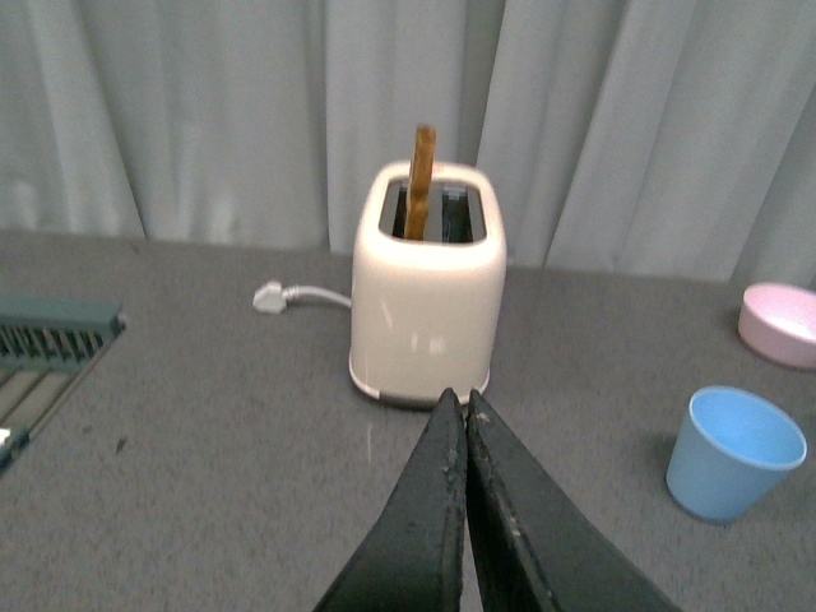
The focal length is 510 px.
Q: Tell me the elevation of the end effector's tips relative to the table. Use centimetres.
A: 27.2 centimetres
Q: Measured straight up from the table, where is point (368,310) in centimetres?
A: 10.7 centimetres
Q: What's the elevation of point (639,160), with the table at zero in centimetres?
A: 16.8 centimetres
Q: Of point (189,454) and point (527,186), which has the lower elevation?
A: point (189,454)
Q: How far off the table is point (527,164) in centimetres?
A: 15.1 centimetres
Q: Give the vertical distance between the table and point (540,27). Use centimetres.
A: 30.0 centimetres
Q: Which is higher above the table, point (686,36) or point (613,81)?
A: point (686,36)
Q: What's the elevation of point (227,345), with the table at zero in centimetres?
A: 0.0 centimetres
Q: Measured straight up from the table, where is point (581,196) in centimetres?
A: 12.0 centimetres
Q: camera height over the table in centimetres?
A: 34.4 centimetres
